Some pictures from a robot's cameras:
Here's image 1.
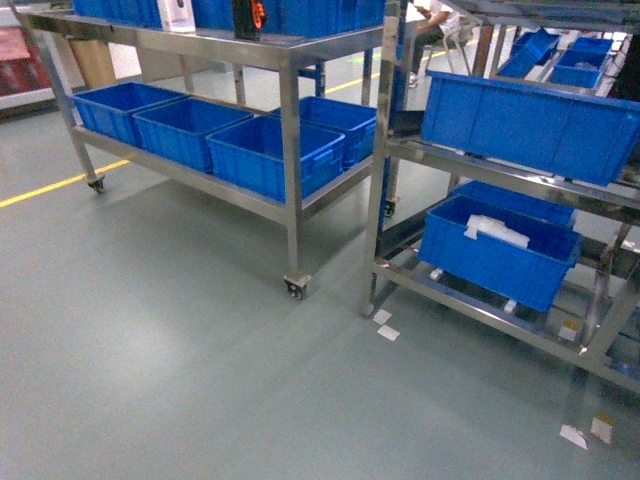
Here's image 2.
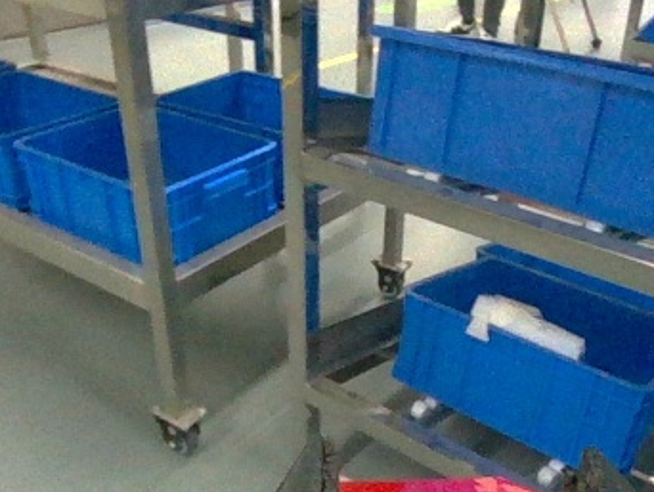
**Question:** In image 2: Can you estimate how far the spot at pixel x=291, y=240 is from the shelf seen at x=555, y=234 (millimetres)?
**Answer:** 443

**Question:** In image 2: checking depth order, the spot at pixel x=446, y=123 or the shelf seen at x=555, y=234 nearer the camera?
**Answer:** shelf seen at x=555, y=234

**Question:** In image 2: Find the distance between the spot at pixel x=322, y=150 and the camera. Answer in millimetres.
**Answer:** 1116

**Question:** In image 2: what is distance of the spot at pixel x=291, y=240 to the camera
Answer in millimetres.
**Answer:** 1190

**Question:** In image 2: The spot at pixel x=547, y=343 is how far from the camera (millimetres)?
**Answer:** 1125

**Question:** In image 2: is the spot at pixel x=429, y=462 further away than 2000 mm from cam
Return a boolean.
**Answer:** False

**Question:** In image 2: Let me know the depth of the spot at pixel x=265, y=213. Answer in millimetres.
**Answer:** 1580

